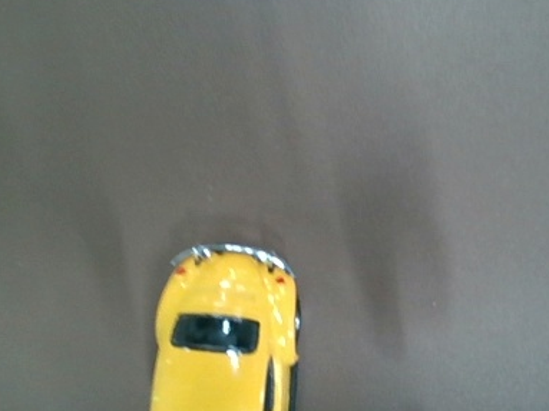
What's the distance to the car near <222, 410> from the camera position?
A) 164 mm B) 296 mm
A
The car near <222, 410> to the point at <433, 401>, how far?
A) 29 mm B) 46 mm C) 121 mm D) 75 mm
D
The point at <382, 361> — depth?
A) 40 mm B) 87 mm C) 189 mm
C
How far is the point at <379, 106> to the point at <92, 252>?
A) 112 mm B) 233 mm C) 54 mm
A
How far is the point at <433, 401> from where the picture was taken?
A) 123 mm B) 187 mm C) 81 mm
B
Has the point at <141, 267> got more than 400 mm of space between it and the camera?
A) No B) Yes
A
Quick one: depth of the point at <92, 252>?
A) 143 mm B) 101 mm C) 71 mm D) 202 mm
D
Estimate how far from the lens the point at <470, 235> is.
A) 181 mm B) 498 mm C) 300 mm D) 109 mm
A
